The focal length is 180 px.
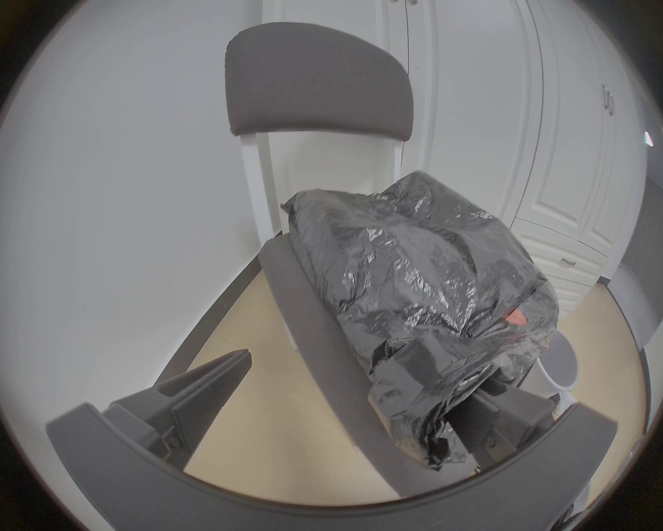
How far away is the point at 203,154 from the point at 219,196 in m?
0.16

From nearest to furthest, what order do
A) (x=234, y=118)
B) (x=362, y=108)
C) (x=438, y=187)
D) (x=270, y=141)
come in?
(x=234, y=118) < (x=362, y=108) < (x=438, y=187) < (x=270, y=141)

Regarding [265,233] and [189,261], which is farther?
[189,261]

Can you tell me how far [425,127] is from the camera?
35.1cm

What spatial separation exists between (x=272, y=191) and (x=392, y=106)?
17.83 inches

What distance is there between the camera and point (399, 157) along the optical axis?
382 millimetres

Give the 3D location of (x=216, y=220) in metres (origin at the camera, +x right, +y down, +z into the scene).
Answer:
(-0.422, -0.172, 0.587)

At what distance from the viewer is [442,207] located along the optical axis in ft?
0.94

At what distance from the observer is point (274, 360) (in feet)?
1.78

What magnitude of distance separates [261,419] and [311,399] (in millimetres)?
159

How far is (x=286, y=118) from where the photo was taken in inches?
8.29

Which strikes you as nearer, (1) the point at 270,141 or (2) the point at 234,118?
(2) the point at 234,118

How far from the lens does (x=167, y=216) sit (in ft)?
1.31

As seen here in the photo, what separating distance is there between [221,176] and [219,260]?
0.32m

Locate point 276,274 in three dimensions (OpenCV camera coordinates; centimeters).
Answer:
(-7.4, 1.0, 23.8)

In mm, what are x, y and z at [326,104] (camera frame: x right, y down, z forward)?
(-6, -256, 223)

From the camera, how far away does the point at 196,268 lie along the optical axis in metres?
0.53

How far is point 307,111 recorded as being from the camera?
0.711 ft

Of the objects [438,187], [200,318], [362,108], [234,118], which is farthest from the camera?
[200,318]

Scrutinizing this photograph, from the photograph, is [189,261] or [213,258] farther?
[213,258]

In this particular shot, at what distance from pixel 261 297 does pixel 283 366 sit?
347mm

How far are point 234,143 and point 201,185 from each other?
22.3 centimetres

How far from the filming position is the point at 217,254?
62.2cm
